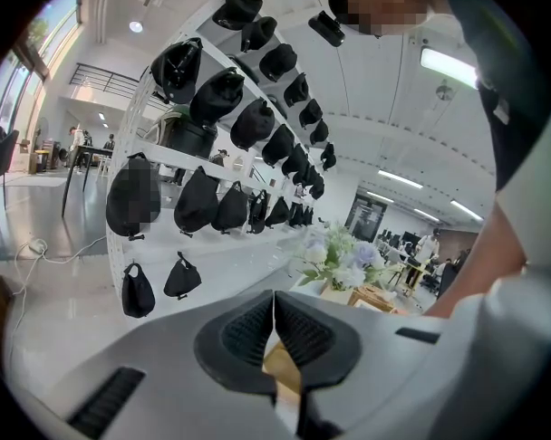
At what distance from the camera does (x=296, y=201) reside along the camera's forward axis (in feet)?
4.591

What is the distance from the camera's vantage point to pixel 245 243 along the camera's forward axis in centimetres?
88.3

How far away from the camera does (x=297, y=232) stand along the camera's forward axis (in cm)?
169.9

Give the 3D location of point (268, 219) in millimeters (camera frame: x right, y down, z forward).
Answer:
(-51, -3, 1011)

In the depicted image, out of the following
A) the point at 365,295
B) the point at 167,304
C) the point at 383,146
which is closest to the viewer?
the point at 365,295

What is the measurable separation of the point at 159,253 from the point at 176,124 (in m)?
0.550

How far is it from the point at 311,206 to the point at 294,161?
104.1cm

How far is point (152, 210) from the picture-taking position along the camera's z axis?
30.1 cm

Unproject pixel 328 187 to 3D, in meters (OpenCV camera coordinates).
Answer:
(1.982, -1.211, 4.881)

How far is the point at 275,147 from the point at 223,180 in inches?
13.91

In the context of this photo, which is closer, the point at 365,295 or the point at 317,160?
the point at 365,295

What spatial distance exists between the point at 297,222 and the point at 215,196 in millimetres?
1104

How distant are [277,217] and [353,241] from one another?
73.8 cm

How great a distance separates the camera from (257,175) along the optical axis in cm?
434.1

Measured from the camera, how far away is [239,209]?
23.61 inches

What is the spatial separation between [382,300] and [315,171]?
1283mm

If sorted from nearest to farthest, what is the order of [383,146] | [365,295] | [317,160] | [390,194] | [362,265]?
[362,265], [365,295], [317,160], [383,146], [390,194]

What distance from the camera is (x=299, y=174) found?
44.28 inches

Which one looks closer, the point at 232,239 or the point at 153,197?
the point at 153,197

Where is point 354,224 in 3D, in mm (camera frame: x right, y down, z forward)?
(3031, 144, 4818)

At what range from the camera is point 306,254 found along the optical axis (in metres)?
0.273

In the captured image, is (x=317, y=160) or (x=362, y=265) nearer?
(x=362, y=265)

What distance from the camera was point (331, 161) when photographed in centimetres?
170.0
